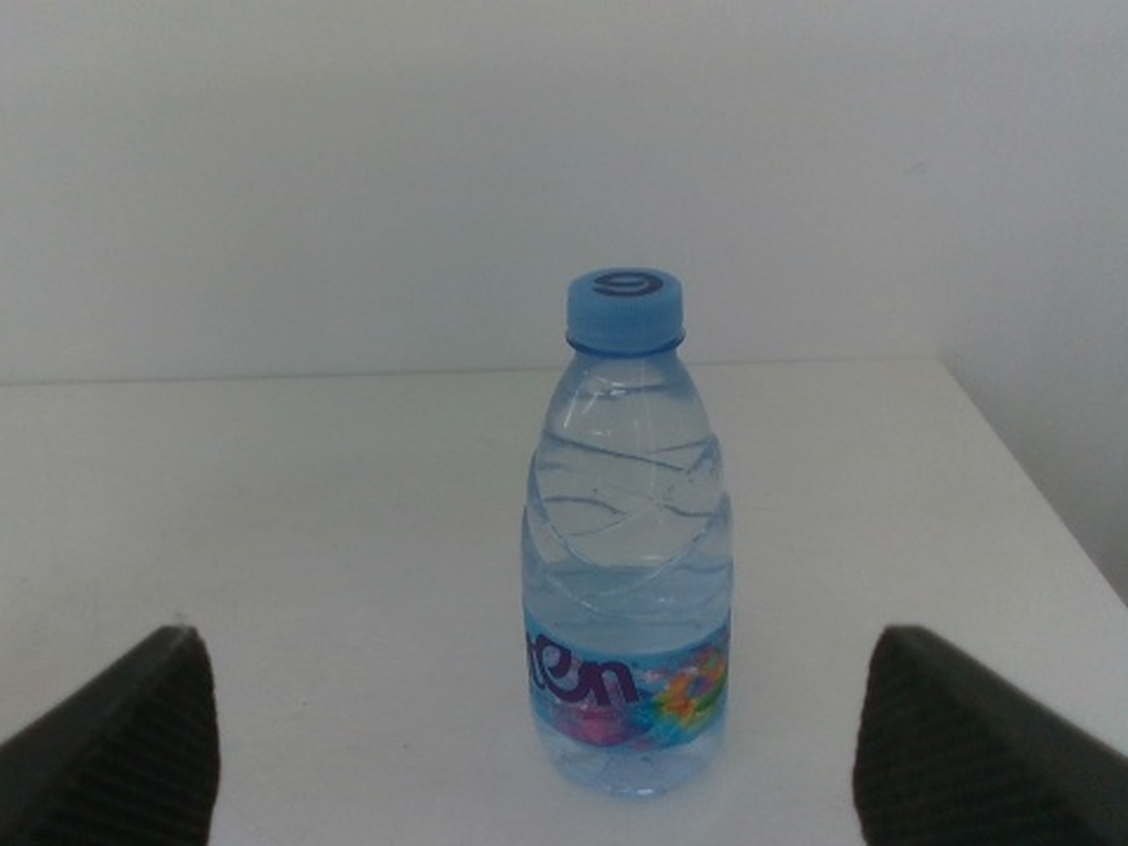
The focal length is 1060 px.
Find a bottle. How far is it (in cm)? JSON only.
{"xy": [626, 513], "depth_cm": 29.8}
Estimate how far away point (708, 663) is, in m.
0.32
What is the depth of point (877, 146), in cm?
56.7
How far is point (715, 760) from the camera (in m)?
0.35
